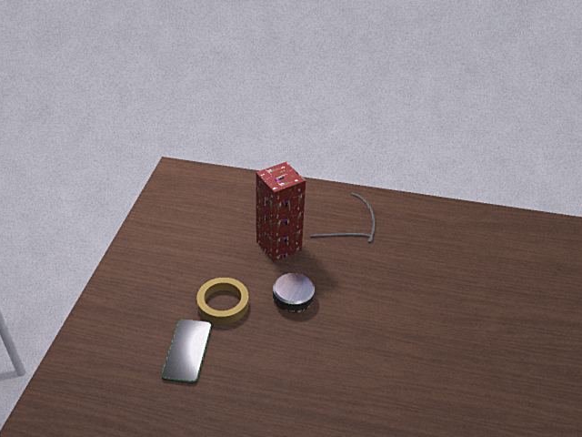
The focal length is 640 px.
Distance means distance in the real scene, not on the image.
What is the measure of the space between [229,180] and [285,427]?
696 millimetres

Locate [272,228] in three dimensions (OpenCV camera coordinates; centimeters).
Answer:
(-3.9, 2.2, 134.5)

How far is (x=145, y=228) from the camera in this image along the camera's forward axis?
4.839 feet

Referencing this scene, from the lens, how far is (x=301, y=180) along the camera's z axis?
1302 mm

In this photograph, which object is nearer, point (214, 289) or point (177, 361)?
point (177, 361)

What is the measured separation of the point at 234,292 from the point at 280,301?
11.0 cm

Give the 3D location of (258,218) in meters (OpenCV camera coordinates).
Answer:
(-0.070, 0.001, 1.392)

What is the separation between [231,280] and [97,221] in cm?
152.4

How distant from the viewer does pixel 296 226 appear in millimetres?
1375

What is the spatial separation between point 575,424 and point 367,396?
14.12 inches

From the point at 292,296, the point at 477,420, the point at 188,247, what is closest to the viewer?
the point at 477,420

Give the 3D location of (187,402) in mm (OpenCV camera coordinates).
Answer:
(-184, 329, 1138)

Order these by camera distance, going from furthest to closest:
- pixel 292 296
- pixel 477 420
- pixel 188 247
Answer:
1. pixel 188 247
2. pixel 292 296
3. pixel 477 420

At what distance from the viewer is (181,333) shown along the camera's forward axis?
4.073 ft

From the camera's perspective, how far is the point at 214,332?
4.122ft

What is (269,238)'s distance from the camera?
1.377 metres

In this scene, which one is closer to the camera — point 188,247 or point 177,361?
point 177,361

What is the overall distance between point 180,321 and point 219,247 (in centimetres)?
23.0

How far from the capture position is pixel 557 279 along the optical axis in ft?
4.574

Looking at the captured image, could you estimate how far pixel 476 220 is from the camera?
5.017 ft

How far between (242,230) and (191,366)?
0.389 metres

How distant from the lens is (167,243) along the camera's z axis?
4.721ft
